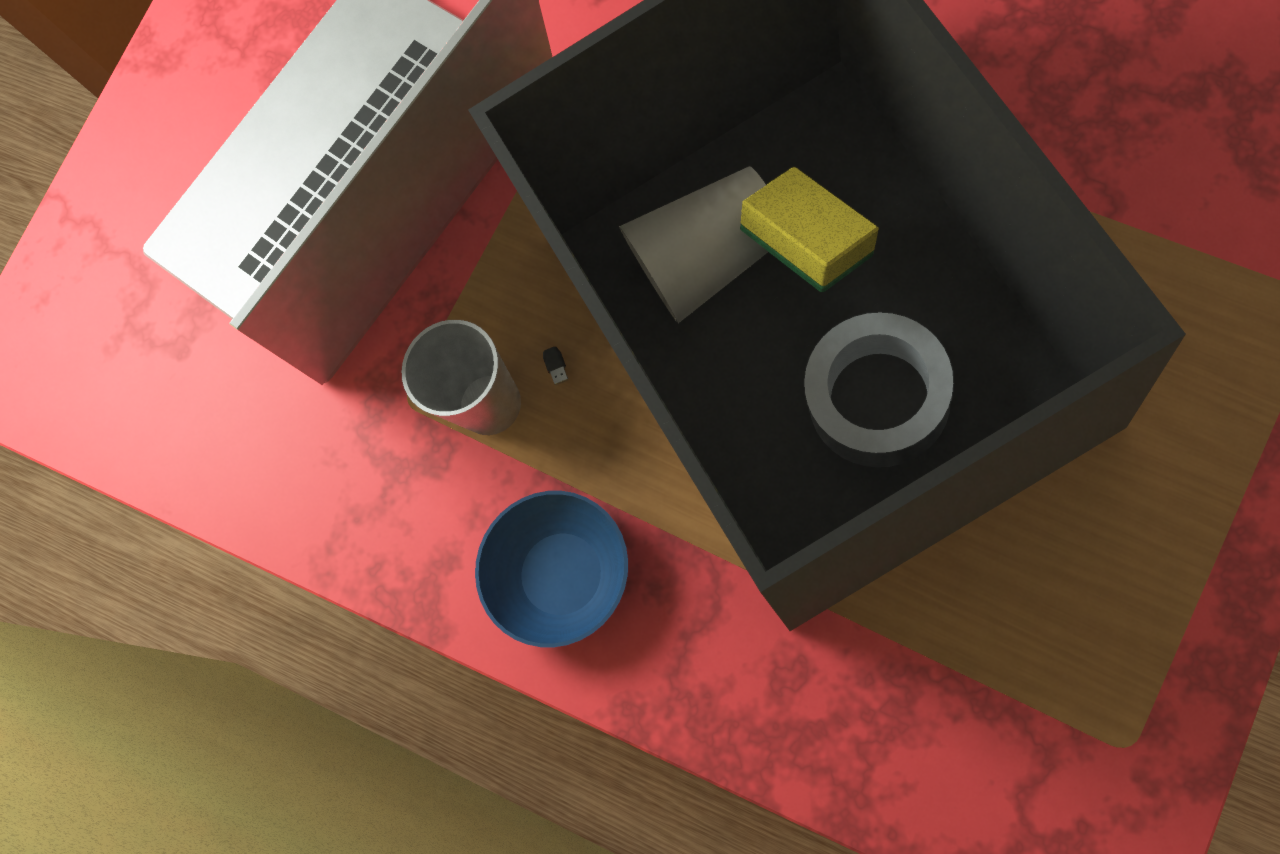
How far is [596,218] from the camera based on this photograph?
1121mm

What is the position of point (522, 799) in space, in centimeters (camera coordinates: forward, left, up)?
(179.7, 16.2, -51.4)

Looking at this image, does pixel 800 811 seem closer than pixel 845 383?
Yes

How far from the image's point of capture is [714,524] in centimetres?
103.5

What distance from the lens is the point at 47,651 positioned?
1.377 meters

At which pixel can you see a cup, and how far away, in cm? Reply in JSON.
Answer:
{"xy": [696, 242], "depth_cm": 100.7}

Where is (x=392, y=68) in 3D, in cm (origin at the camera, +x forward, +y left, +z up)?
(119.0, 22.6, 32.8)

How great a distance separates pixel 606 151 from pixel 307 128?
0.318 m

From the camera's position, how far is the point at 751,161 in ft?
3.631

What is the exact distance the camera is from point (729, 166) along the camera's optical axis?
1.110 metres

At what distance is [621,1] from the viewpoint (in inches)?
46.34

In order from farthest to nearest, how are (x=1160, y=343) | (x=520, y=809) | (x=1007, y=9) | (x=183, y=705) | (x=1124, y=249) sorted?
(x=520, y=809), (x=183, y=705), (x=1007, y=9), (x=1124, y=249), (x=1160, y=343)

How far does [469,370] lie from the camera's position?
42.72 inches

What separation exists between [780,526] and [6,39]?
1.951 metres

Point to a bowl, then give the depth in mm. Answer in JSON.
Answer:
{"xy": [551, 568], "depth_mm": 1048}

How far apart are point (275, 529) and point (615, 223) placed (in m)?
0.390

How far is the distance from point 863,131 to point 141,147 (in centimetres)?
67.7

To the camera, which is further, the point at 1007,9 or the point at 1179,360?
the point at 1007,9

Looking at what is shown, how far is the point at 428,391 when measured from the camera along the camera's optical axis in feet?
3.413
